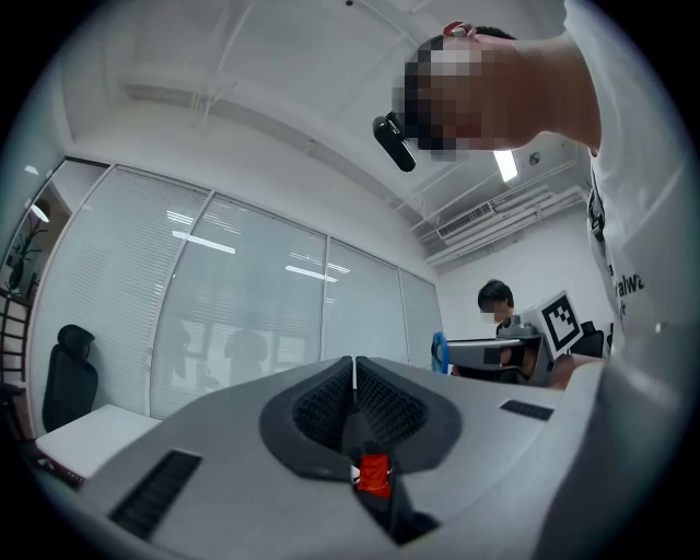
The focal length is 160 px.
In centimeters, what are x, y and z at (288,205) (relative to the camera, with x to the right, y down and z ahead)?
(-57.4, -64.5, 135.1)

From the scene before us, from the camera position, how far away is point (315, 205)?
155.1 cm

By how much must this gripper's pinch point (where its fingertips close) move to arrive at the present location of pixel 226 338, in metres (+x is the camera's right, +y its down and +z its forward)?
(-0.738, 0.304, 0.683)

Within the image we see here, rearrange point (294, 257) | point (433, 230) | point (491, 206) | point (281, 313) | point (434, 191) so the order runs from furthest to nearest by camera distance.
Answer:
1. point (433, 230)
2. point (434, 191)
3. point (491, 206)
4. point (294, 257)
5. point (281, 313)

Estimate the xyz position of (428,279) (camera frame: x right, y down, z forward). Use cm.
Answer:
(121.9, 3.6, 253.3)

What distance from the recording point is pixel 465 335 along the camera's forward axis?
2.14 metres

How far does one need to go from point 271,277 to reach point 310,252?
1.307ft

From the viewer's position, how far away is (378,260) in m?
1.89

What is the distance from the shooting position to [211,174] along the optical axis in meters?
0.95

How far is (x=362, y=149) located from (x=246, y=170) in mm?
1253

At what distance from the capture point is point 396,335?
1.66m

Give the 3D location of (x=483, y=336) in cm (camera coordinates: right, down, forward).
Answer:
(190.0, 85.8, 194.9)

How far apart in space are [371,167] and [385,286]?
146.3cm

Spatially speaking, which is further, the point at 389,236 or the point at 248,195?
the point at 389,236

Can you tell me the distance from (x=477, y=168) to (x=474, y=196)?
1.675 feet

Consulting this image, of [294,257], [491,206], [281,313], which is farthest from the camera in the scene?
[491,206]

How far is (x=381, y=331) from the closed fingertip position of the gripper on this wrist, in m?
1.53

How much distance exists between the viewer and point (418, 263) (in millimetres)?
2503

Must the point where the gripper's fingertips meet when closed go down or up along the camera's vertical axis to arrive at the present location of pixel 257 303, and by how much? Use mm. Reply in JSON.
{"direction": "down", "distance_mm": 117}

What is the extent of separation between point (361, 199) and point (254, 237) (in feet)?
5.00

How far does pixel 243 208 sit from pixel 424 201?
2381 mm

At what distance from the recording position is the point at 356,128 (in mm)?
1398

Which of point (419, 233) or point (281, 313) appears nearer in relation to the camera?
point (281, 313)

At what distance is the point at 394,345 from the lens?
158.9cm

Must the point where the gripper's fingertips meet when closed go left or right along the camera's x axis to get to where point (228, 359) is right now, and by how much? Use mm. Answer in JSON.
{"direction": "left", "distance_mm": 721}

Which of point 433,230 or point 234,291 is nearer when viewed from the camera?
point 234,291

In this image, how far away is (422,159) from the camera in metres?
1.71
